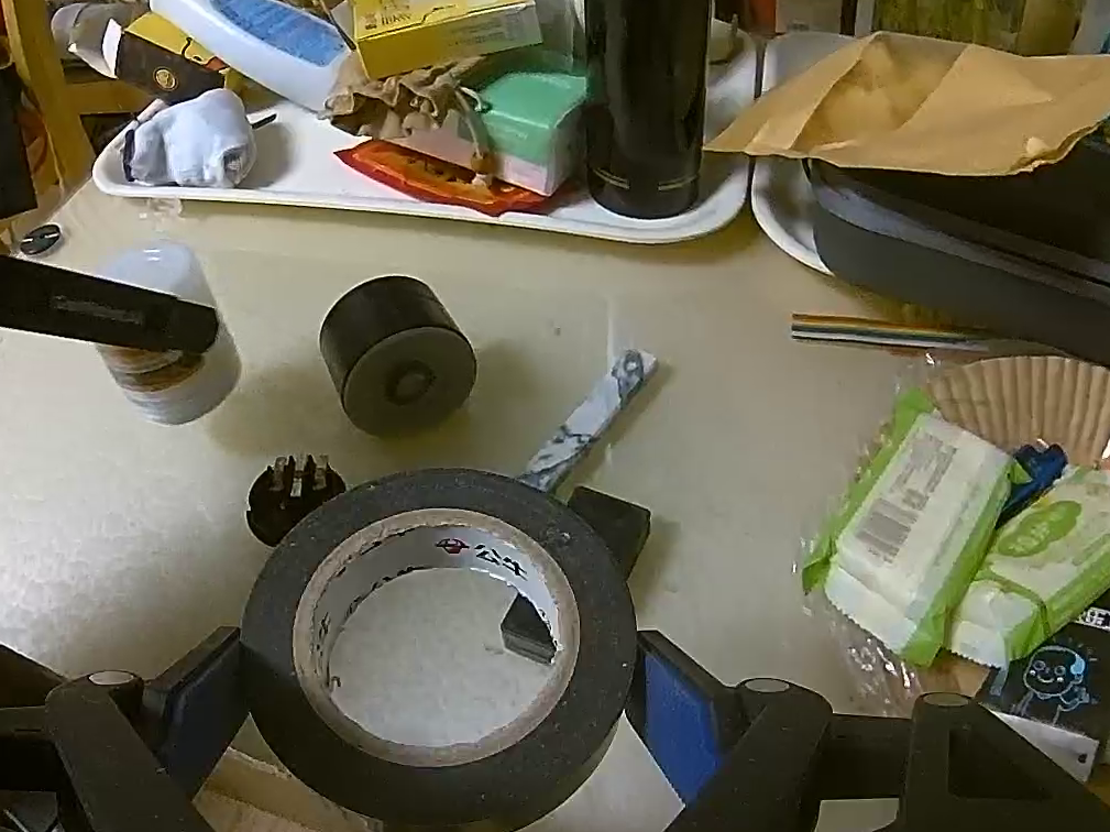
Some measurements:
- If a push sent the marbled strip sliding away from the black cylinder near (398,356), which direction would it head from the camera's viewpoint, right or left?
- Right.
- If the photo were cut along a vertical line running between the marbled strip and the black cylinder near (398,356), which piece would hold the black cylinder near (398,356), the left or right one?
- Left.
